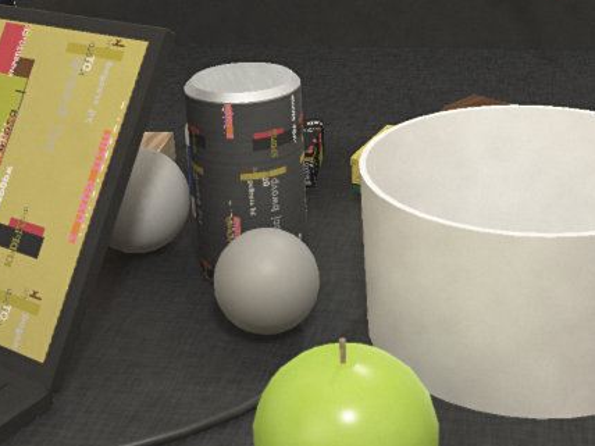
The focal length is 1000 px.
Is the camera closer to the ball located at (150, 204) than to the point at (506, 339)?

nope

Check whether the distance from the camera to the pot located at (555, 291) is below 100 centimeters.

yep

In this image, is the can located at (245, 154) over 20 centimeters away from the camera?

yep

Which is further into the scene, the point at (542, 28) or the point at (356, 299)?

the point at (542, 28)

Is the point at (298, 403) nearer the camera than the point at (38, 335) is?

yep

How far off is the point at (7, 113) from whoever took this picture (cm)?

about 54.3 centimeters

In this picture, how far from the camera is the point at (420, 359) (cm)?

about 48.5 centimeters

Please estimate how far the pot located at (555, 291) lies from the can located at (245, 154). Measure in cm.

about 19.0 centimeters

